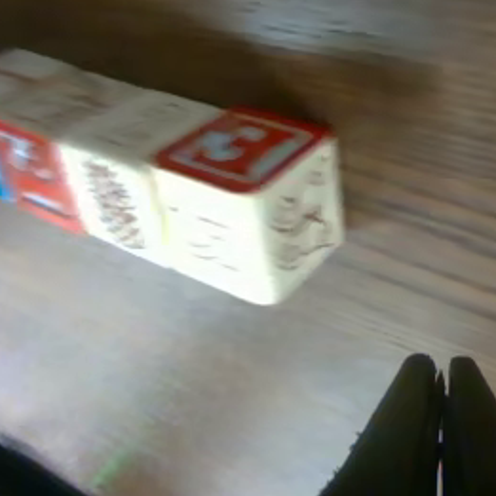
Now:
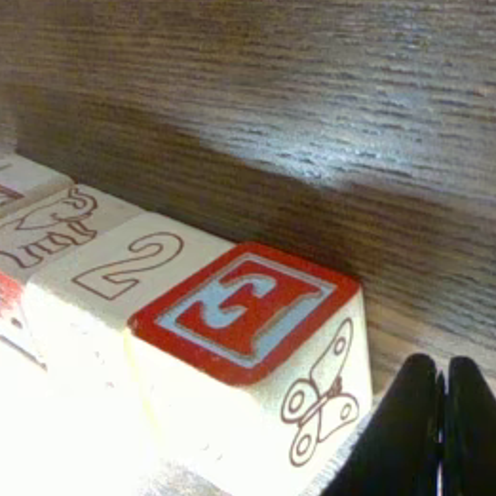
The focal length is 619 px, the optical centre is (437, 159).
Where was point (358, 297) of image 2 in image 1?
[331, 145]
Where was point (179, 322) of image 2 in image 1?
[189, 157]
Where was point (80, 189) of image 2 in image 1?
[86, 75]
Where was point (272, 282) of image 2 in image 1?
[261, 131]
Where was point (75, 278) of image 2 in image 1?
[97, 135]
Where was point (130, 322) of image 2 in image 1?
[148, 159]
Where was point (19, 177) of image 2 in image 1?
[30, 66]
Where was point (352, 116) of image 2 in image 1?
out of view
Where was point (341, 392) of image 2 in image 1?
[318, 218]
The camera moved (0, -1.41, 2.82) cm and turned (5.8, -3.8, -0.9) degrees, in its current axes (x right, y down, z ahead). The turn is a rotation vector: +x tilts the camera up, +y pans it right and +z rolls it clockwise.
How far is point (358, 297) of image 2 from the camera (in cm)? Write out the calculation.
In image 1: (331, 145)
Lens distortion: small
Without the rotation = (331, 145) rotated by (-5.8, 3.8, 0.9) degrees = (372, 206)
Disparity in y = 206 − 297 = -91 px
Pixels from centre = 206 − 159 = 47 px
Depth = (focal length × move down − pixels from centre × move ahead) / disparity = (619 × (-1.41) − 47 × 2.82) / (-91) = (-872.79 − 132.54) / (-91) = -1005.33 / (-91) = 11.0 cm
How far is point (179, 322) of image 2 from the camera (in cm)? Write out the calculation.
In image 1: (189, 157)
Lens distortion: small
Without the rotation = (189, 157) rotated by (-5.8, 3.8, 0.9) degrees = (234, 216)
Disparity in y = 216 − 322 = -106 px
Pixels from centre = 216 − 159 = 57 px
Depth = (focal length × move down − pixels from centre × move ahead) / disparity = (619 × (-1.41) − 57 × 2.82) / (-106) = (-872.79 − 160.74) / (-106) = -1033.53 / (-106) = 9.8 cm
